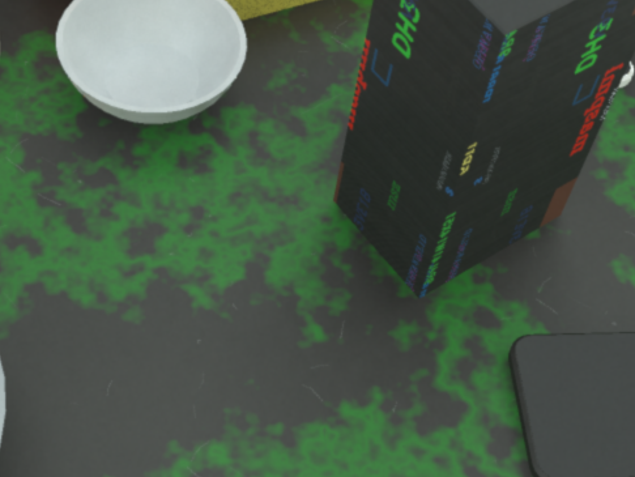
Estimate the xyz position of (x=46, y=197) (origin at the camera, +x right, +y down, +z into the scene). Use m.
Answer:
(-0.128, -0.019, 0.609)

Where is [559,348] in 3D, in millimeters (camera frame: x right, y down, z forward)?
(109, 49, 582)

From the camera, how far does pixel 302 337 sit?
0.580 meters

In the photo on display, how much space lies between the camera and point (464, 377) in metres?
0.577

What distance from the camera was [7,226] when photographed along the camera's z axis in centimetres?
59.7

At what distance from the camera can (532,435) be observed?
0.555 m

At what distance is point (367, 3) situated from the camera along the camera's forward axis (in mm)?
707

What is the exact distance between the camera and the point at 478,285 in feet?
1.991

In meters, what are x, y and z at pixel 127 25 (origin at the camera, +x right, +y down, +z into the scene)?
(-0.097, -0.109, 0.664)

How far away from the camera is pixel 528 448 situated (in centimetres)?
55.4

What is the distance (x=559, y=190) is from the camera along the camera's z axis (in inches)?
23.97

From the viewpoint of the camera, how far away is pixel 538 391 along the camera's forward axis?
0.568m
